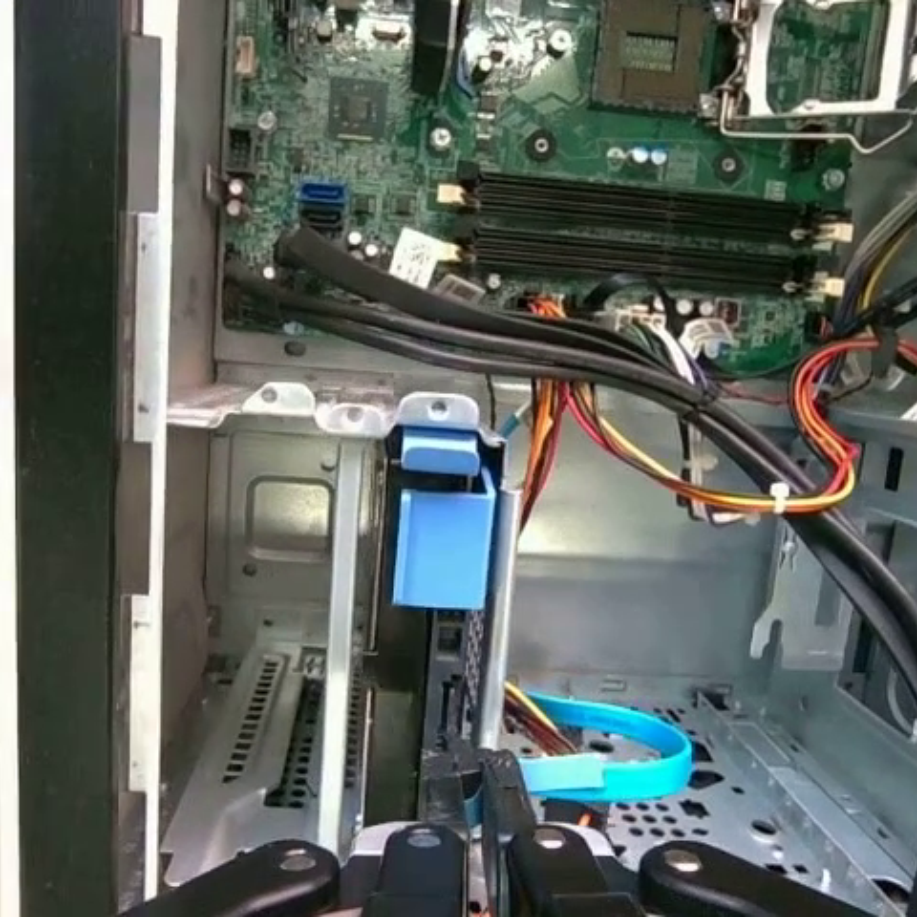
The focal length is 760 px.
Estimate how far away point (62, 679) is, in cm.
15.1
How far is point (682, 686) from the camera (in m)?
0.345
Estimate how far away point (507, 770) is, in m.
0.142
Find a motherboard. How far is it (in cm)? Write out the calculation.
Location: (541, 138)
Edge pixels: (224, 155), (842, 192)
Span in pixels = sqrt((842 - 224)**2 + (192 - 155)**2) = 619 px
Physical span ~ 24.2 cm
Distance = focal length * physical span / span in pixels = 760 * 24.2 / 619 = 29.7 cm
